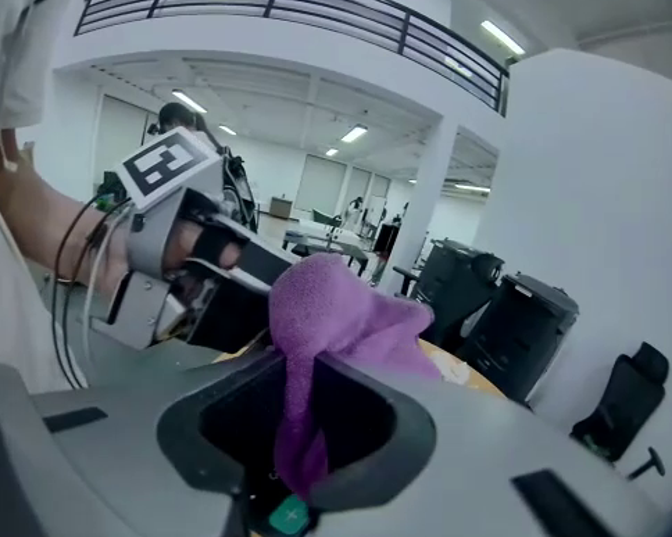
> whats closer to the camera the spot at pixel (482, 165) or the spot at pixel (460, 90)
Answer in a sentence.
From the camera's viewpoint, the closer of the spot at pixel (482, 165) and the spot at pixel (460, 90) is the spot at pixel (460, 90).
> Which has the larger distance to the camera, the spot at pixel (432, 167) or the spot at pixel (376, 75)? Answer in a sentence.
Seen from the camera, of the spot at pixel (432, 167) and the spot at pixel (376, 75) the further one is the spot at pixel (432, 167).
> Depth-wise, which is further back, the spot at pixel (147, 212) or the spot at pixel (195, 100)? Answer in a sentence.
Checking the spot at pixel (147, 212) against the spot at pixel (195, 100), the farther from the camera turns out to be the spot at pixel (195, 100).
